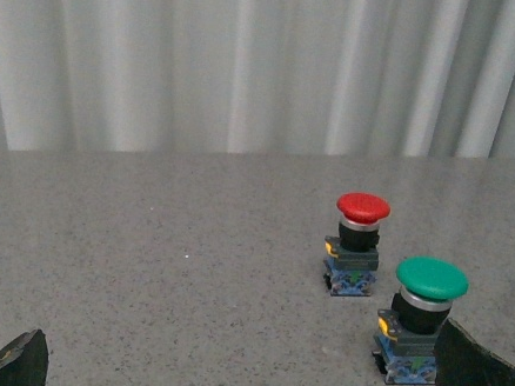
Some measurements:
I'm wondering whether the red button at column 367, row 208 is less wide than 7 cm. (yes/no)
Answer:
yes
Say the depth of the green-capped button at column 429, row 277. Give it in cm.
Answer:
roughly 26.6 cm
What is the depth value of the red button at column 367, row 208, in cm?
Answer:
roughly 34.2 cm
